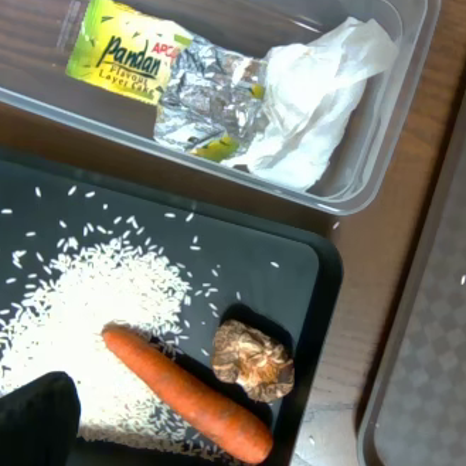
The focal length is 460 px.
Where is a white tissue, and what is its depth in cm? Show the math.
Pixel: (317, 71)
Edges: (256, 174), (355, 19)
Apparent size = √((355 - 256)² + (174 - 19)²) = 184 px
Physical size ≈ 11.4 cm
Distance from the camera = focal length · physical size / apparent size = 460 · 11.4 / 184 = 28.5 cm
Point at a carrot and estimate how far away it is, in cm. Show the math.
Pixel: (214, 415)
Edges: (102, 331), (268, 454)
Apparent size = √((268 - 102)² + (454 - 331)²) = 207 px
Physical size ≈ 13.8 cm
Distance from the camera = focal length · physical size / apparent size = 460 · 13.8 / 207 = 30.7 cm
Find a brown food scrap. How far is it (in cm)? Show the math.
Pixel: (252, 360)
Edges: (213, 339), (292, 387)
Apparent size = √((292 - 213)² + (387 - 339)²) = 92 px
Physical size ≈ 6.2 cm
Distance from the camera = focal length · physical size / apparent size = 460 · 6.2 / 92 = 31.0 cm
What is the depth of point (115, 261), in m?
0.32
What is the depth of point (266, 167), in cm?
30.6
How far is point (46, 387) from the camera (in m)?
0.08
